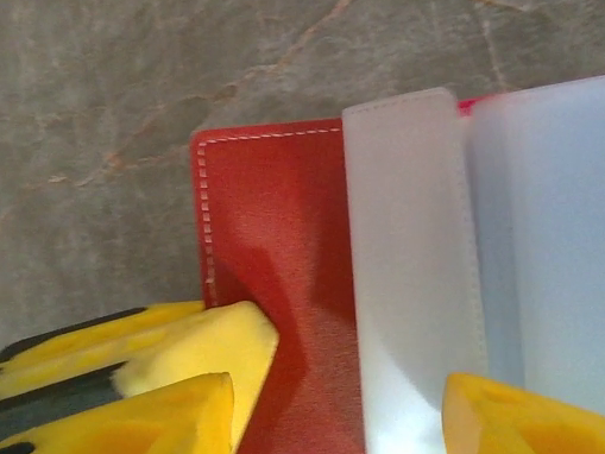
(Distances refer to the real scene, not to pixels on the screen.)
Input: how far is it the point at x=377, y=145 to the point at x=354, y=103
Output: 37 mm
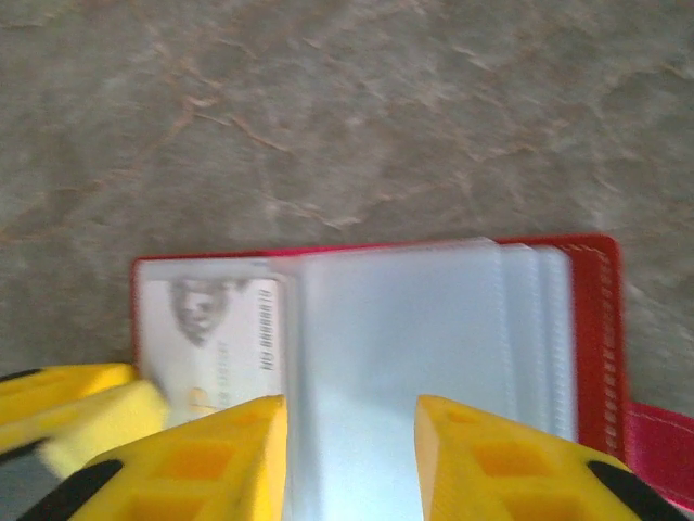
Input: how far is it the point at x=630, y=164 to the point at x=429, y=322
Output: 64 mm
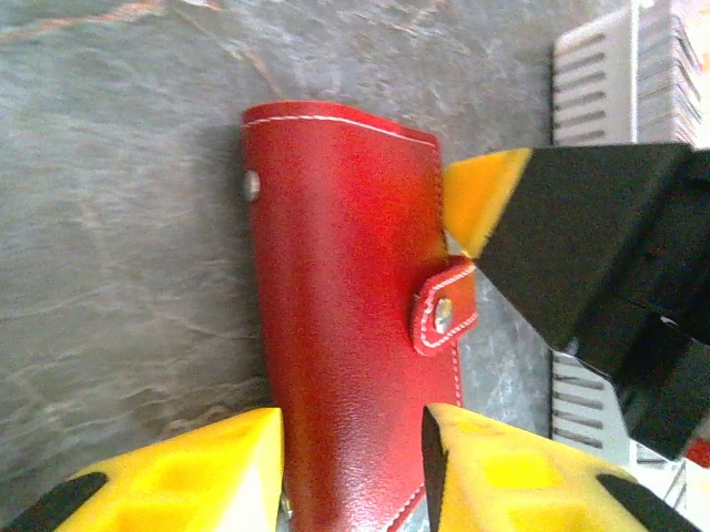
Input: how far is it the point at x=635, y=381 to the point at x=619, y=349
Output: 13 mm
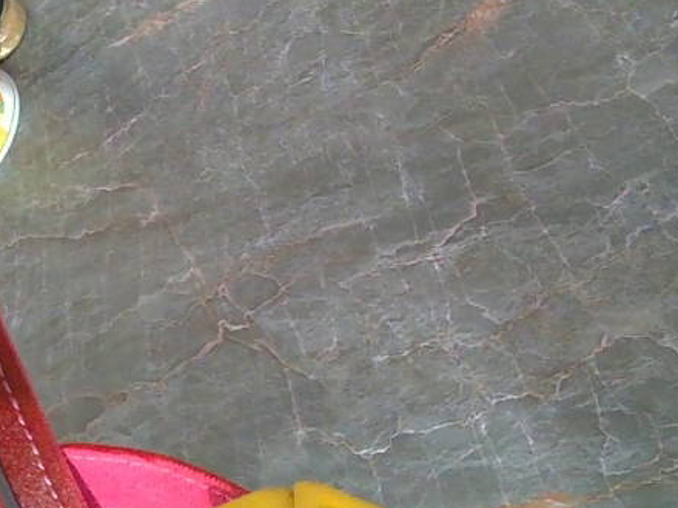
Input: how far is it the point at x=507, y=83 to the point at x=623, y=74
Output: 35 mm
